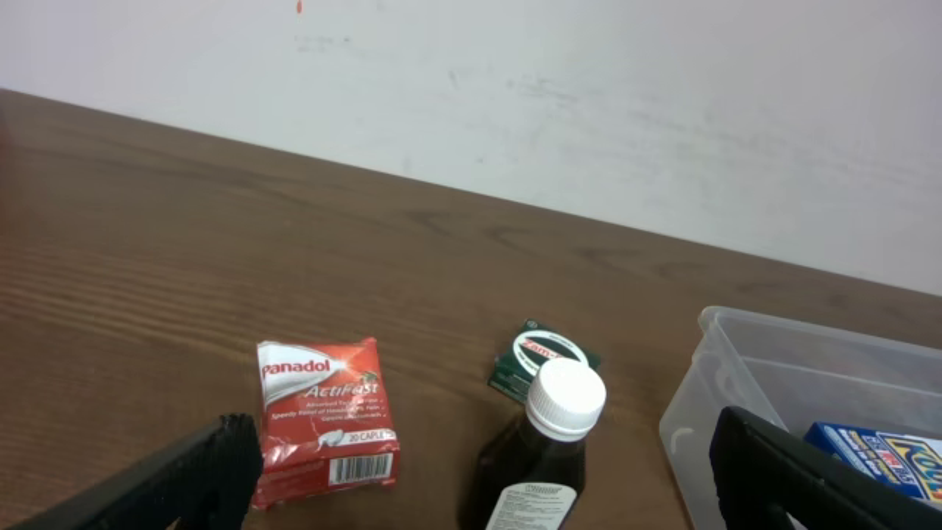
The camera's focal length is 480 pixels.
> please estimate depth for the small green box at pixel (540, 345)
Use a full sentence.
The distance from the camera to the small green box at pixel (540, 345) is 34.9 cm.
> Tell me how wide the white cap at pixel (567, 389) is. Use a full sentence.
To grasp the white cap at pixel (567, 389), the gripper must open about 2.8 cm.
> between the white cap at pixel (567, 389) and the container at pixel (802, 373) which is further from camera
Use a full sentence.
In terms of distance to the camera, between the white cap at pixel (567, 389) and the container at pixel (802, 373) the larger belongs to the container.
